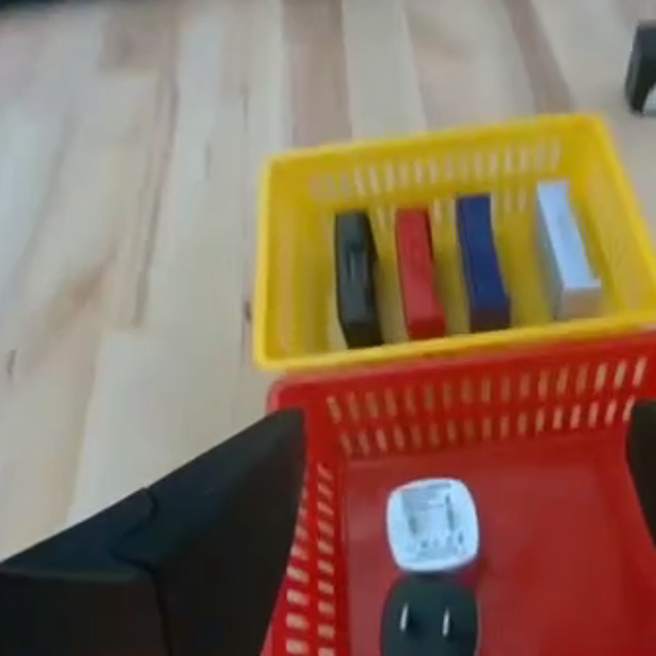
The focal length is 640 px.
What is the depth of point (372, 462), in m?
0.260
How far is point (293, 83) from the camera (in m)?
0.412
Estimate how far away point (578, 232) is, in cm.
27.6
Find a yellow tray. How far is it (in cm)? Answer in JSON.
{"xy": [299, 189], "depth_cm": 29.6}
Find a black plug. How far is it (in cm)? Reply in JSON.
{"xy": [429, 623], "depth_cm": 19.5}
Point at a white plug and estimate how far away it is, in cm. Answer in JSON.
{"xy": [429, 527], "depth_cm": 21.0}
